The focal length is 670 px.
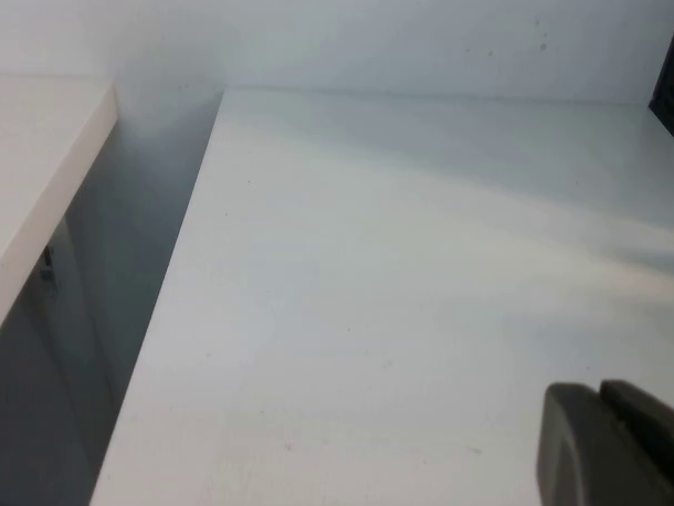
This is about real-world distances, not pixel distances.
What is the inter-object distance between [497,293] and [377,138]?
0.620 feet

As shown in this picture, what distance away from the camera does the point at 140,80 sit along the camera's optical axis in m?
0.574

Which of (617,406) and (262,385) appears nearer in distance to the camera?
(617,406)

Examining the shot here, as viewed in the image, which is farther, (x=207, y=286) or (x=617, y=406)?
(x=207, y=286)

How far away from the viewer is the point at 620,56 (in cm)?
57.4

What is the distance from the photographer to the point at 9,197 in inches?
16.69

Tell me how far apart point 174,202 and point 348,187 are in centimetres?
25.6

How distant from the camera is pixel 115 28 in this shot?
54.7 cm

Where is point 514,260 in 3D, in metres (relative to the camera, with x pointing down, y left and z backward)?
(0.004, -0.105, -0.397)

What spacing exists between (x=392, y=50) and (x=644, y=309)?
1.008 feet

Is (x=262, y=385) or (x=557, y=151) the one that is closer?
(x=262, y=385)

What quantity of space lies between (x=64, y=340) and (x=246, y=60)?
13.64 inches

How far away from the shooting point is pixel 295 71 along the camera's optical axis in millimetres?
573

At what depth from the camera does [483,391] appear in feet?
1.027

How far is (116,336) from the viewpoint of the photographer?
0.751m

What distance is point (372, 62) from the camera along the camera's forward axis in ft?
1.874

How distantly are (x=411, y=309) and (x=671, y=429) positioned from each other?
264mm

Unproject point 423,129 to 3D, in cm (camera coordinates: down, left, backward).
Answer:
(-9.7, -6.8, -52.9)

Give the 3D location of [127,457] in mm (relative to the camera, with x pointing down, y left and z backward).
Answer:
(84, 86, -273)

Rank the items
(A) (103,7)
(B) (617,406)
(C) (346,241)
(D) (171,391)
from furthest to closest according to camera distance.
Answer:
(A) (103,7)
(C) (346,241)
(D) (171,391)
(B) (617,406)

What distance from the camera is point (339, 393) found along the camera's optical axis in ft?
1.007

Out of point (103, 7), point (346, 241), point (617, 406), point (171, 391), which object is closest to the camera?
point (617, 406)

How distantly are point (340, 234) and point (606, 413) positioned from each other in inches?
12.42
